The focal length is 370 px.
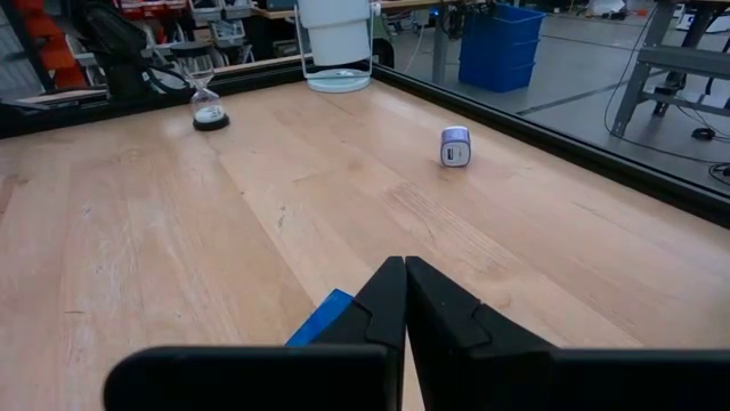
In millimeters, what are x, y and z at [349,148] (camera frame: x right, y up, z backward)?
(-20, 66, -419)

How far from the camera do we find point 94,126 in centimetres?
50.1

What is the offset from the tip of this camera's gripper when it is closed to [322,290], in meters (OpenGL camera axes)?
(-0.040, -0.037, -0.138)

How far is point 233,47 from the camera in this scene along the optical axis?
193.5 cm

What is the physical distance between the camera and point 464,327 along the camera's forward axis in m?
0.064

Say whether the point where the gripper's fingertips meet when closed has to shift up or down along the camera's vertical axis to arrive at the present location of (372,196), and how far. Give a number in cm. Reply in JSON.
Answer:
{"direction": "up", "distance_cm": 2.8}

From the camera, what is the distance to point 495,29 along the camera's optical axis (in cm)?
280.9

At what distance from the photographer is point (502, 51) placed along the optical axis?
285.3cm

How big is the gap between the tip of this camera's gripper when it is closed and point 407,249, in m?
0.171

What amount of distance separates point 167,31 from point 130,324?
82.47 inches

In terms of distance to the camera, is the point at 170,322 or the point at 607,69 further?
the point at 607,69

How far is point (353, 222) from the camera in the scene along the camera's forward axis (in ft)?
1.010

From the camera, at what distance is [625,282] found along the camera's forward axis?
244 millimetres

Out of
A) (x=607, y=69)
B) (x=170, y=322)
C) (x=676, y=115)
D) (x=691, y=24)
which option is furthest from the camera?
(x=607, y=69)

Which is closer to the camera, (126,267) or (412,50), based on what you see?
(126,267)

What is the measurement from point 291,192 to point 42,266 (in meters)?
0.194

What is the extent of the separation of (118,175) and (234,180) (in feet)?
0.423

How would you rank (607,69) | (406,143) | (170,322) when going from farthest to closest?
(607,69) > (406,143) > (170,322)

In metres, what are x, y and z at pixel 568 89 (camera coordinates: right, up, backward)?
(1.688, 0.987, -3.078)

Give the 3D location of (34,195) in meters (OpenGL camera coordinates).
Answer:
(-0.322, 0.012, -0.356)

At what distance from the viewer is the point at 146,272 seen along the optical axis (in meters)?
0.264

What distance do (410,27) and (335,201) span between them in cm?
471.1

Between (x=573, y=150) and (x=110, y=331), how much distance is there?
0.419 m

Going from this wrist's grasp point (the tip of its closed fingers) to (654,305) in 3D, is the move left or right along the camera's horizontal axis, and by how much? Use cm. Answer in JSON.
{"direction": "right", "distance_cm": 16.9}

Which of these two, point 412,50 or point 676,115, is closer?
point 676,115

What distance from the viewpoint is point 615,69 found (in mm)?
3463

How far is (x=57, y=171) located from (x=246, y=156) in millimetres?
201
